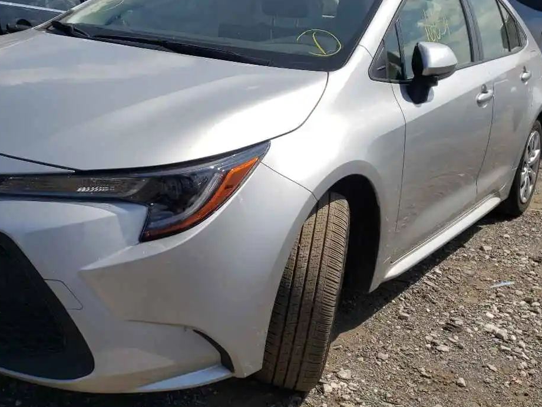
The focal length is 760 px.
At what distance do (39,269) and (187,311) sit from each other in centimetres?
44

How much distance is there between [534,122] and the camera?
491 cm

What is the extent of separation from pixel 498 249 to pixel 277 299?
8.12ft

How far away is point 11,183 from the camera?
2099mm

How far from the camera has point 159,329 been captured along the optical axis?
7.23 feet

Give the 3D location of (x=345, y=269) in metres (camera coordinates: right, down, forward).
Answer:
(0.29, 0.26, 3.12)

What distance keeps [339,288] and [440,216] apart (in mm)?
1079

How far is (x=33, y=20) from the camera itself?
15.5 feet

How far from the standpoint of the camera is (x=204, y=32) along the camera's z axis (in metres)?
3.16

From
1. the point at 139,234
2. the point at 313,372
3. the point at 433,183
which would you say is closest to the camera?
the point at 139,234

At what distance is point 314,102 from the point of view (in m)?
2.62

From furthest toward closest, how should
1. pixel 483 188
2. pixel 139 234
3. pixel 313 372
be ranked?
pixel 483 188
pixel 313 372
pixel 139 234

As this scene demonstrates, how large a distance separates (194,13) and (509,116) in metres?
1.94

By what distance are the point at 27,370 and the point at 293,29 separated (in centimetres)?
172

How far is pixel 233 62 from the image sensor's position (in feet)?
9.33

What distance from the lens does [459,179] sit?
3702mm

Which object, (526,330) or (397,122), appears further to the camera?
(526,330)

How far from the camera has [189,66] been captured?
2.77 m

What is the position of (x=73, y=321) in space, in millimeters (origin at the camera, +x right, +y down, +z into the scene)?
(-548, 328, 2109)

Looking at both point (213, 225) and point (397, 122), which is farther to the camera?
point (397, 122)

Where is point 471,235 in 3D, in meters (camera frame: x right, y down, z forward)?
(1.21, 0.19, 4.80)

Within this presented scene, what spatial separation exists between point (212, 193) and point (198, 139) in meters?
0.17

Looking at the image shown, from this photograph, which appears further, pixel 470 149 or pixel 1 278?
pixel 470 149
